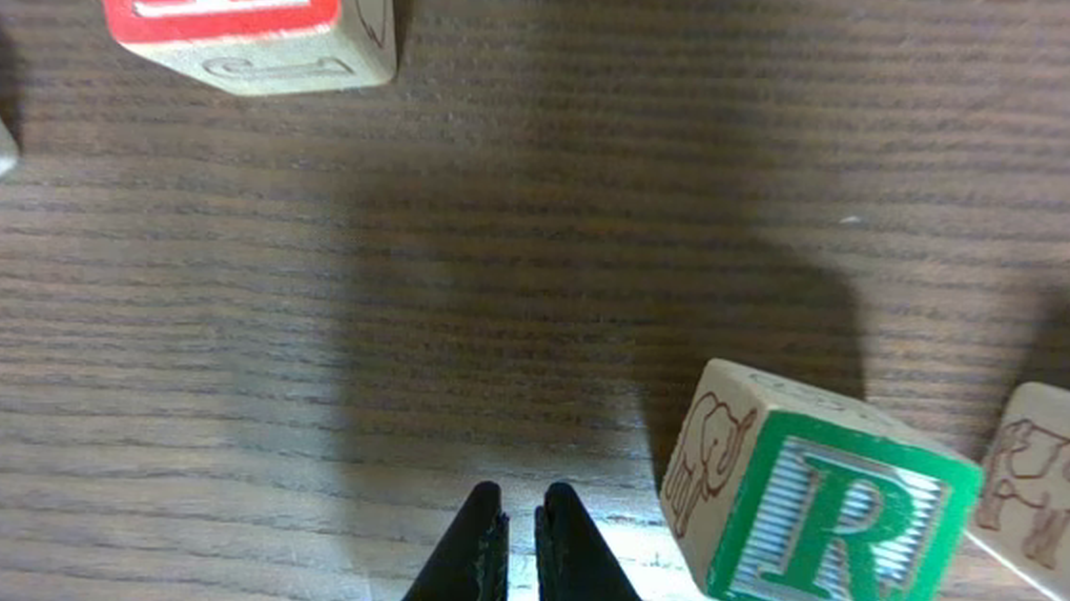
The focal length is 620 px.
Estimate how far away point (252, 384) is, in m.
0.113
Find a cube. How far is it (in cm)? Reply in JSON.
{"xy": [1049, 512], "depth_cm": 9.4}
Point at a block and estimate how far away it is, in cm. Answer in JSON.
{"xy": [266, 23], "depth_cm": 7.6}
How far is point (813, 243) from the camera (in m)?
0.106
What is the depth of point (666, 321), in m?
0.108
